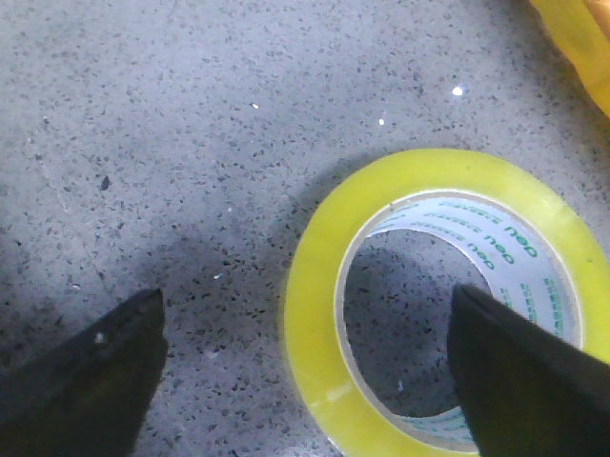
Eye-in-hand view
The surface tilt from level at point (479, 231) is 84°.
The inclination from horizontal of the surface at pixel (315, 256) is 5°.
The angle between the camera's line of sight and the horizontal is 76°.
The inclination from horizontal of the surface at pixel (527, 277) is 86°.
